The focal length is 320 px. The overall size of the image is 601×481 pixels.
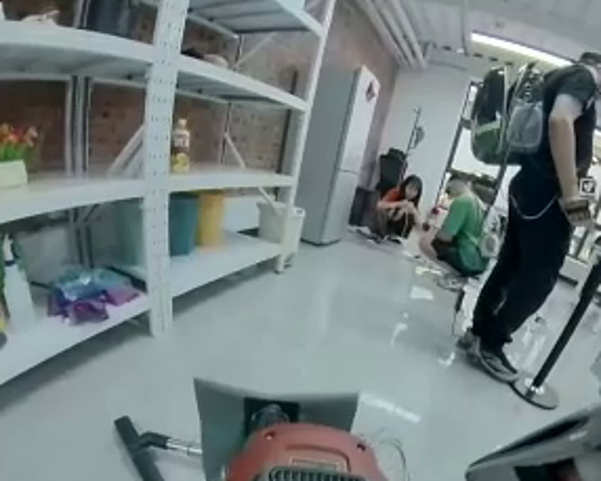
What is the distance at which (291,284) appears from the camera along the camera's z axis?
1891mm

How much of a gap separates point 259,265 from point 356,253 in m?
1.03

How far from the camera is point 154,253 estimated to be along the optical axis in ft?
3.64

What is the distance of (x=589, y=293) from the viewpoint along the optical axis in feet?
3.27

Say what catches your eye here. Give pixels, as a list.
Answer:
- vacuum [301,461]

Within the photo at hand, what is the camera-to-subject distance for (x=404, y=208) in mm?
3183

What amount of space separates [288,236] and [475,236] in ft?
4.24

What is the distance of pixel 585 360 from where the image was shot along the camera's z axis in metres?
1.56

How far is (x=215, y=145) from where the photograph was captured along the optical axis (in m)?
2.12

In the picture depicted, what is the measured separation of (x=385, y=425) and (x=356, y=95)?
2317 millimetres

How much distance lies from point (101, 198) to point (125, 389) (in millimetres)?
580

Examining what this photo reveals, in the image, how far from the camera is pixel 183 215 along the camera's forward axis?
1475mm

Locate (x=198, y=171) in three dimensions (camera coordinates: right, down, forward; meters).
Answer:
(-0.441, -0.313, 1.445)

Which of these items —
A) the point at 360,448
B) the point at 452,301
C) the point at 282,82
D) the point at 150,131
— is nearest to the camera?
the point at 360,448

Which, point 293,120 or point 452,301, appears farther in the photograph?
point 293,120

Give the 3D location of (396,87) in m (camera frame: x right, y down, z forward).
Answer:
(1.436, -2.509, 5.083)

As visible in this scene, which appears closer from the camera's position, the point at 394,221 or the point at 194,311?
the point at 194,311

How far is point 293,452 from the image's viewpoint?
29.6 cm
